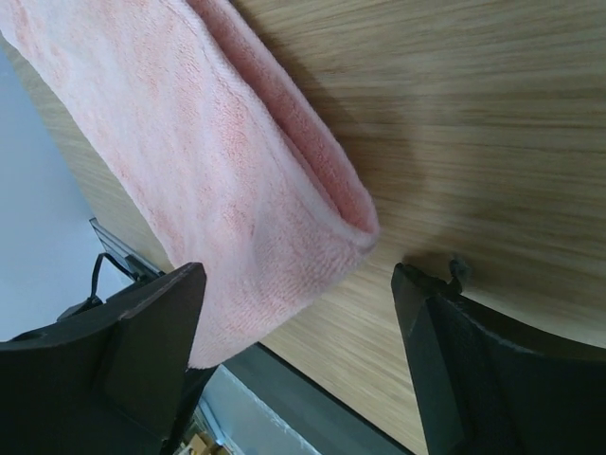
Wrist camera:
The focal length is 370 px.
[INFO] the surface at (307, 115) depth from viewpoint: 13.8cm.
[INFO] the surface at (122, 258) depth from viewpoint: 66.0cm.
[INFO] the surface at (49, 441) depth from viewpoint: 6.3cm.
[INFO] the surface at (147, 396) depth from viewpoint: 9.8cm.
